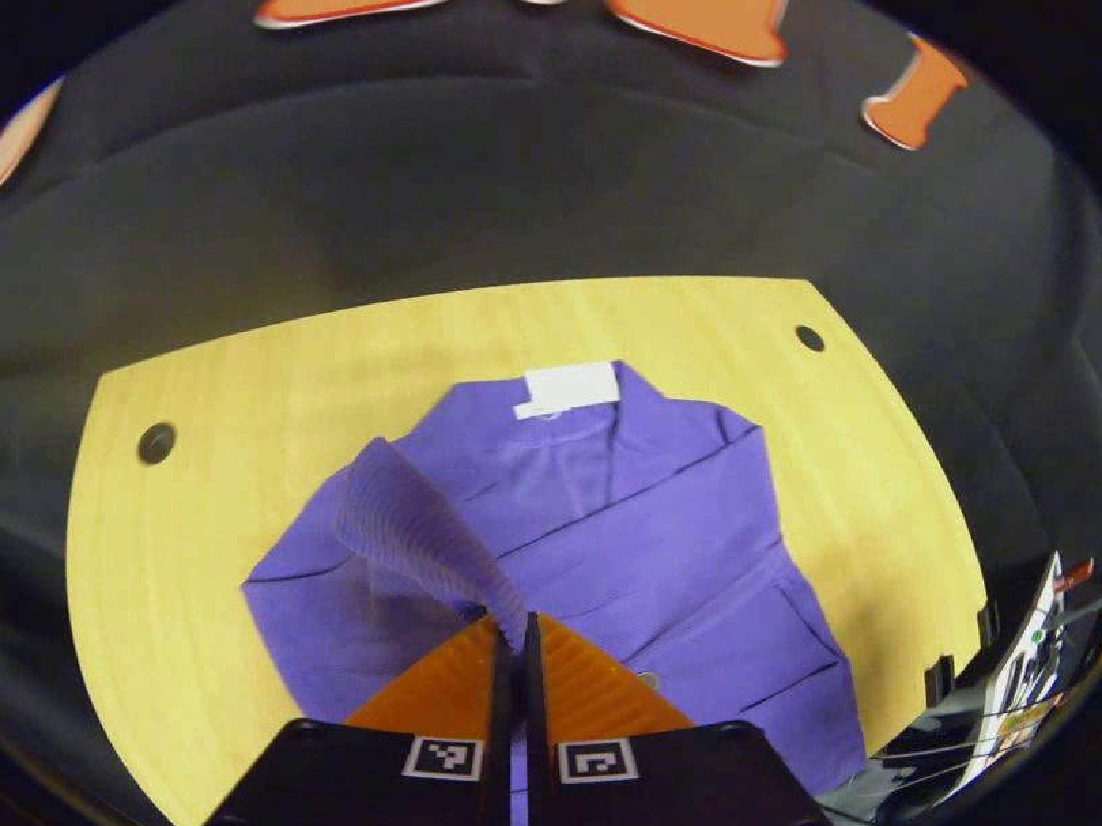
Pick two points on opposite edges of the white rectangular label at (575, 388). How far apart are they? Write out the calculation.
Actual size ≈ 9.6 cm
Endpoints: (529, 394), (618, 383)
Apparent size = √((618 − 529)² + (394 − 383)²) = 90 px
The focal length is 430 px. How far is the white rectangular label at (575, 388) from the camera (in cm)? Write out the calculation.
Depth = focal length × actual size / apparent size = 430 × 9.6 / 90 = 45.9 cm
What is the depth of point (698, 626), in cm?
32.2
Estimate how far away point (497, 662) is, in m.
0.108
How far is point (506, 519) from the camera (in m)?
0.377
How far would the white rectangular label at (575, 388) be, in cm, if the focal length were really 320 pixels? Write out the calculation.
Depth = focal length × actual size / apparent size = 320 × 9.6 / 90 = 34.1 cm
